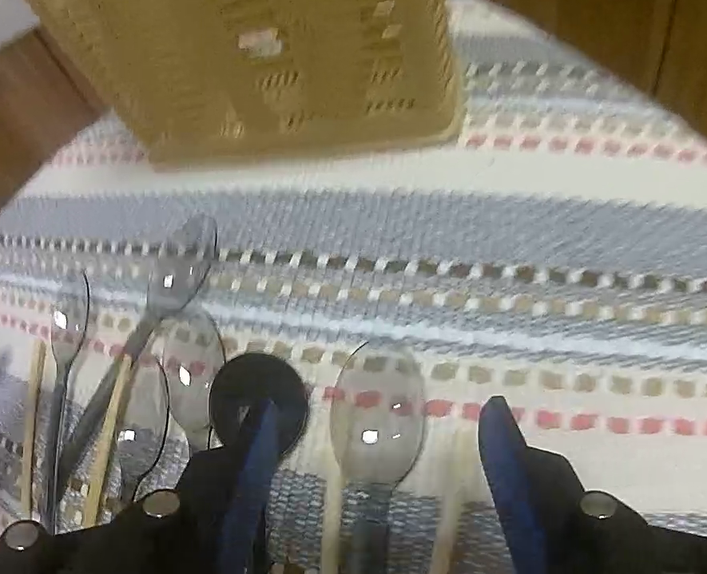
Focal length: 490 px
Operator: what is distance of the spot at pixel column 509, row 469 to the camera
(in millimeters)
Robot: Somewhere near 96 millimeters.
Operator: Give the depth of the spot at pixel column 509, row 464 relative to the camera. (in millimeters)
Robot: Maybe 96 millimeters.
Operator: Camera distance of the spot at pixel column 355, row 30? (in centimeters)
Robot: It's 17.6 centimeters away.
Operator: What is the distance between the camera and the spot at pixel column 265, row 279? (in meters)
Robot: Depth: 0.218 meters.
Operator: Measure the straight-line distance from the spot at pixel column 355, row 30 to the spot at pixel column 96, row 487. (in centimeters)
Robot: I get 22.4 centimeters.
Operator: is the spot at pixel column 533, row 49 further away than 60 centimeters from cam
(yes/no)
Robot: No.
